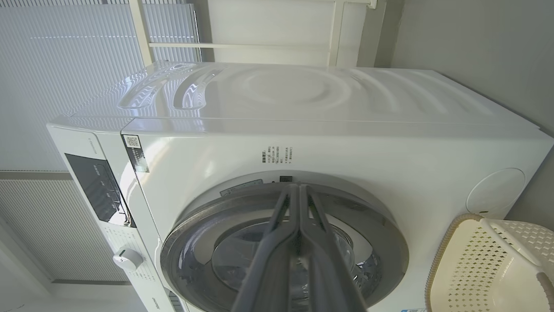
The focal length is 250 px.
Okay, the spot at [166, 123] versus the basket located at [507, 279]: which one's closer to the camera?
the spot at [166, 123]
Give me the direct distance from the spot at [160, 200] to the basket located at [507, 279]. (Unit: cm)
67 cm
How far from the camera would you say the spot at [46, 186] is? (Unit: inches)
55 in
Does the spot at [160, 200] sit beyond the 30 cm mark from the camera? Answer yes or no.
yes
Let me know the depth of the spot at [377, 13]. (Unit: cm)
87 cm
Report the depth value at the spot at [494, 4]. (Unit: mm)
471 mm
